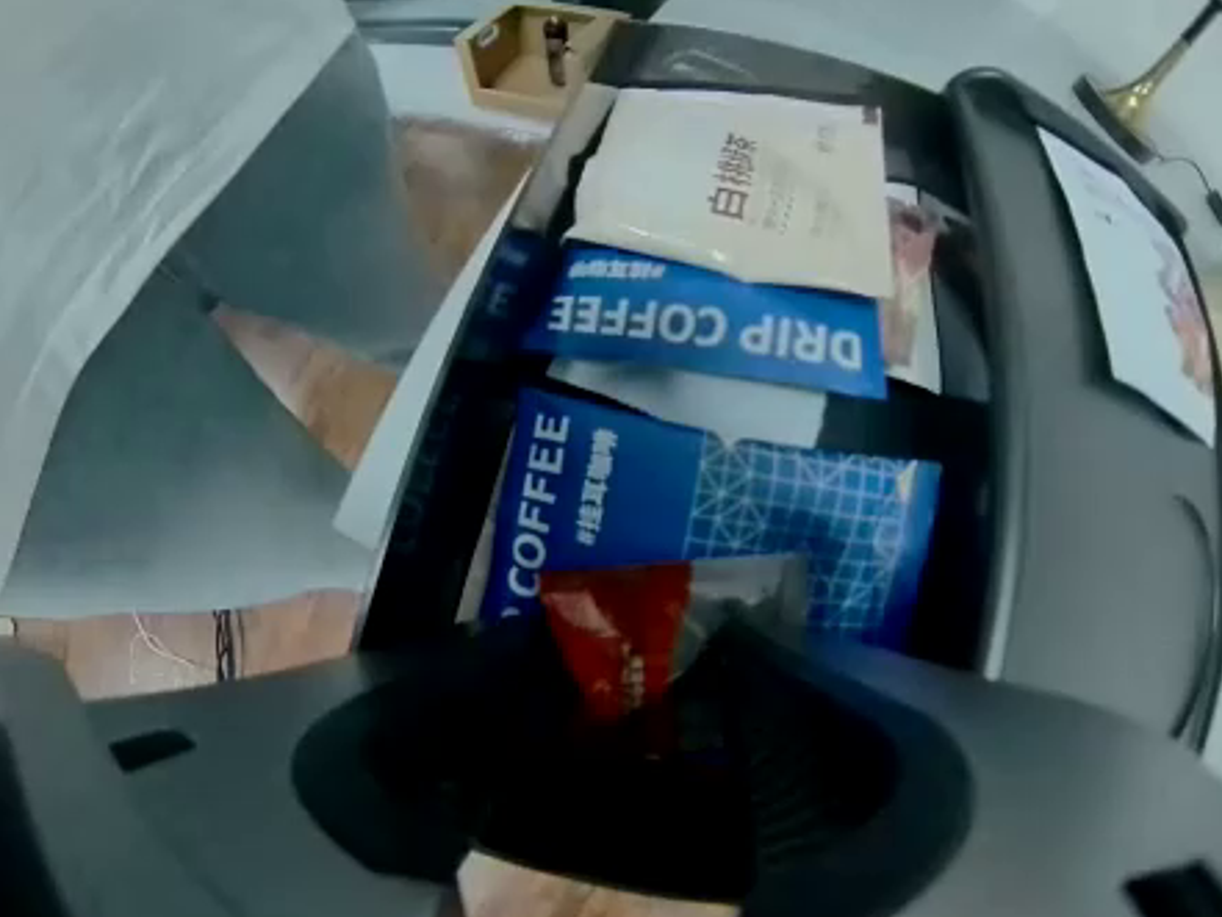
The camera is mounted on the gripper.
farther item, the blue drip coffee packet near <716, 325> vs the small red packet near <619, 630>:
The blue drip coffee packet
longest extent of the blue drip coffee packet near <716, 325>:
95mm
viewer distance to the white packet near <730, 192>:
117mm
